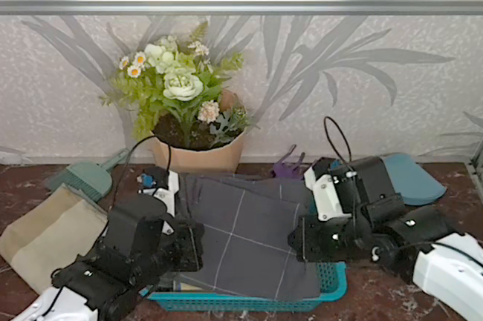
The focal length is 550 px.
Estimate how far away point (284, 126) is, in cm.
121.6
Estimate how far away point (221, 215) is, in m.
0.850
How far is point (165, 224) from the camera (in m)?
0.658
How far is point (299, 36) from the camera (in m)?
1.050
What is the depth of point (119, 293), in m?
0.609
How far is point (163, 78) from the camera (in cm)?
91.9
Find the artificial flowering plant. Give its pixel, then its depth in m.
(172, 88), 0.913 m
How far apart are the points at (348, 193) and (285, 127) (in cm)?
57.6
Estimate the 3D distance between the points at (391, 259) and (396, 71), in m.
0.638
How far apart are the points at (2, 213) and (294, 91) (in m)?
0.665
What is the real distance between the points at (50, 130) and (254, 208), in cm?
57.2
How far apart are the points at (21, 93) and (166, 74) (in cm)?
38.3
